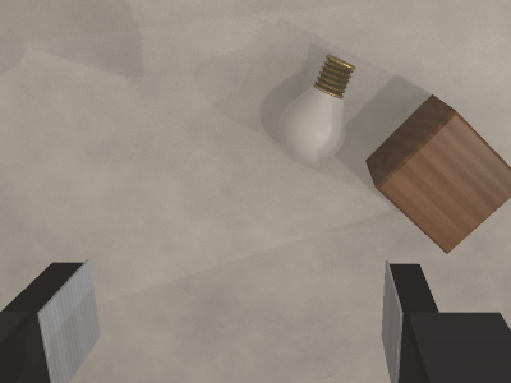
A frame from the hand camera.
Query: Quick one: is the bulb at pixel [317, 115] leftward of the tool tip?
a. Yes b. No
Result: b.
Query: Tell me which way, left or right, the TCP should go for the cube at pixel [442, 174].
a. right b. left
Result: a.
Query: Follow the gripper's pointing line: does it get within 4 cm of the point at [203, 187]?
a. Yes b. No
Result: b.
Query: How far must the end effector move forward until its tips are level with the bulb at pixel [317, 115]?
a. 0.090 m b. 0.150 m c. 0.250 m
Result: b.
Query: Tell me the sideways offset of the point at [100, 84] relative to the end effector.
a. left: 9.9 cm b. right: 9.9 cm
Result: a.
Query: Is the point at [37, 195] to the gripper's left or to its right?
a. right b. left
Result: b.
